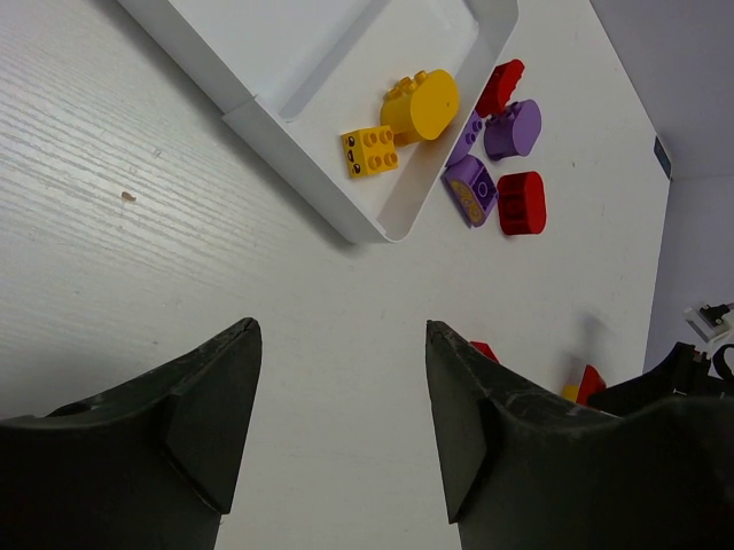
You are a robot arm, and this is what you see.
Question: A person stands across from the camera looking straight at it. To that person, is the red lego @ column 500, row 86 on the right or left side of the yellow lego @ column 371, row 154?
Answer: Left.

Question: When adding a border on one side to centre the red lego @ column 500, row 86, which side is left without a border, left or right?
Answer: Left.

